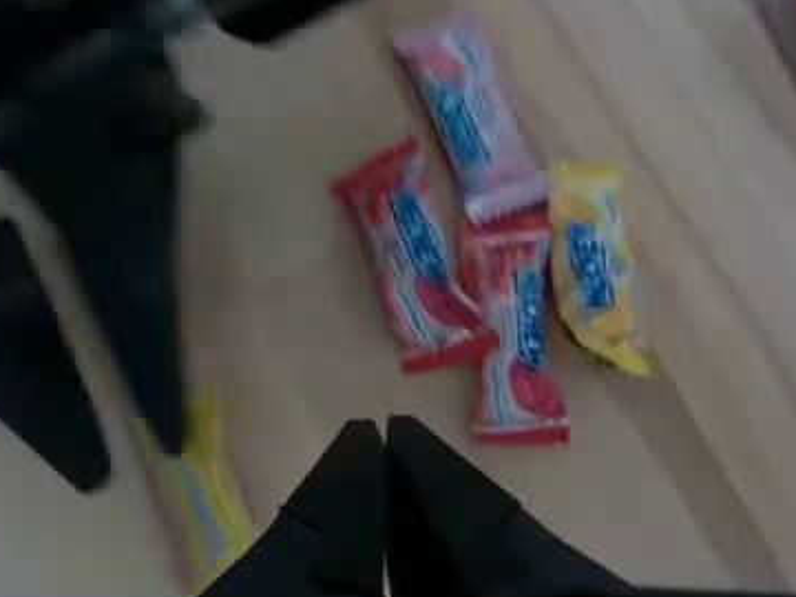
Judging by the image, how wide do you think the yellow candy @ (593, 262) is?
2.1 centimetres.

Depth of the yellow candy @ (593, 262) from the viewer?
18.6 centimetres.

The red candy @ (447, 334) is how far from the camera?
19.3 centimetres.

